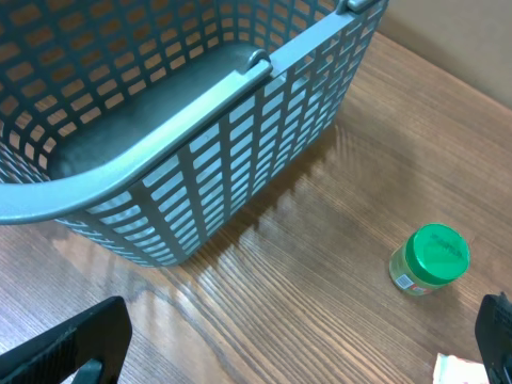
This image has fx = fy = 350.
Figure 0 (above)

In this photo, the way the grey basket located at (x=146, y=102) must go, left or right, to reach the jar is right.
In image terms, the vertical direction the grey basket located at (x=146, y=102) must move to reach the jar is down.
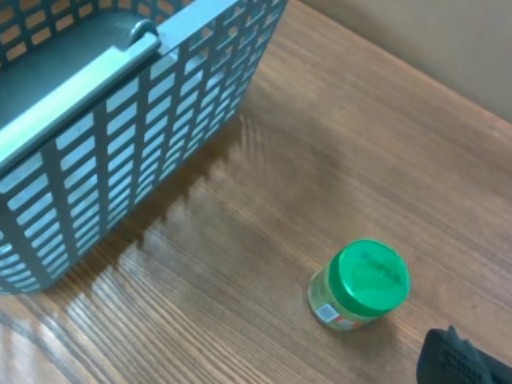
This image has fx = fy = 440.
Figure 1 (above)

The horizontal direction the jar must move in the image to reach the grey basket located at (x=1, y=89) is left.
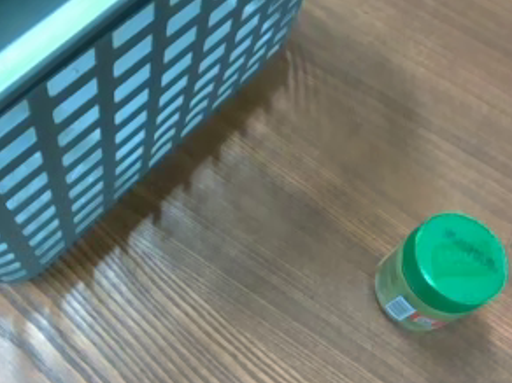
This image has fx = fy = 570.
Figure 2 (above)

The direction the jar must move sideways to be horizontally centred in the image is left.
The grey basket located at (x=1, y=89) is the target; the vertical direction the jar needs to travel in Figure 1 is up.
